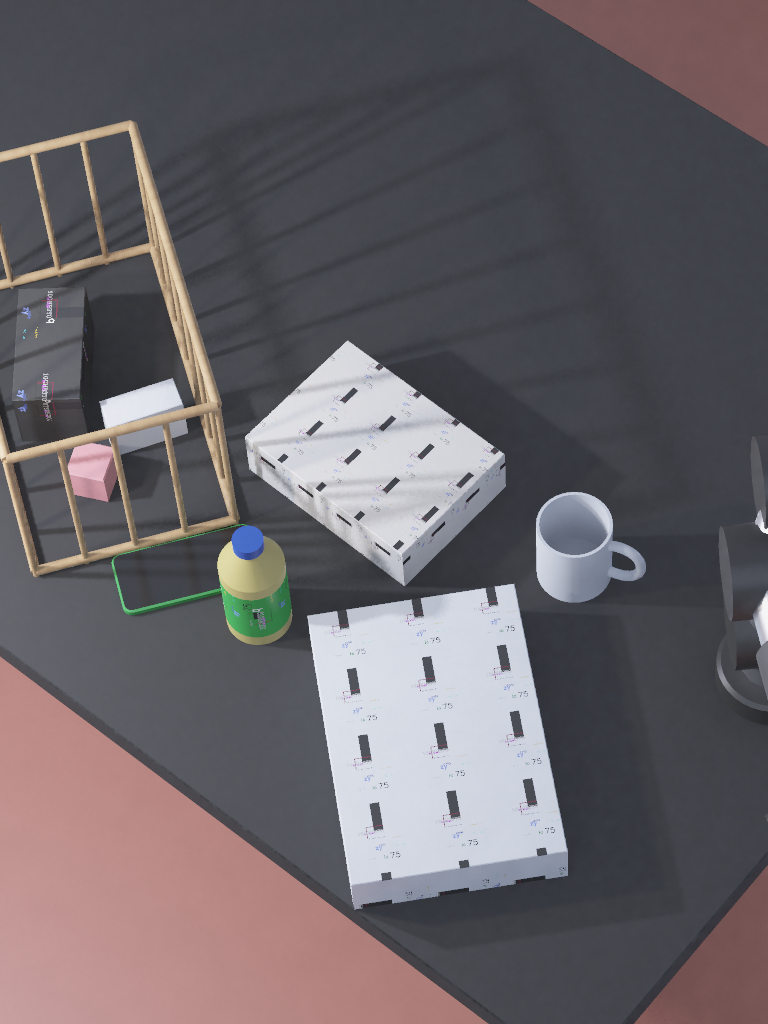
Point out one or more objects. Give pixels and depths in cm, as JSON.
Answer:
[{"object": "block", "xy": [93, 471], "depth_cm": 334.8}, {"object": "box", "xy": [376, 462], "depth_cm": 331.4}]

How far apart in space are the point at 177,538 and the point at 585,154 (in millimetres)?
625

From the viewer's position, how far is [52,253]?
11.449ft

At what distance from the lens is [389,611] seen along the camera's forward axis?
3.23m

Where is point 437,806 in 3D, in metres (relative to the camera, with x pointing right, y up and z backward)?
(0.049, -0.272, -3.125)

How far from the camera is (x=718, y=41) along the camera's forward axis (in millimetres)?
4468

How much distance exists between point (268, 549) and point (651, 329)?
512 millimetres

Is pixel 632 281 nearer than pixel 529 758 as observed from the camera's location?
No

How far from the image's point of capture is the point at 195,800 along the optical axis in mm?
3222

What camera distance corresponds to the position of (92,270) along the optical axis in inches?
138.79

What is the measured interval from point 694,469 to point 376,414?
12.66 inches

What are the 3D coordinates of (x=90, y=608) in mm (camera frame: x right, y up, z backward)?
(-287, -95, -3313)

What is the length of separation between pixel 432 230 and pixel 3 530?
1.826 feet

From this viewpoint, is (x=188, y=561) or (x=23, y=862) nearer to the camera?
(x=188, y=561)

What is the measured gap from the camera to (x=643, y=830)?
3162 mm

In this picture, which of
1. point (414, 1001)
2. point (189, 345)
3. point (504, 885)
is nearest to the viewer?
point (504, 885)

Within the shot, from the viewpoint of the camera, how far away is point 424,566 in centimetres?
332.0

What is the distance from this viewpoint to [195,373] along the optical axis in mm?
3383
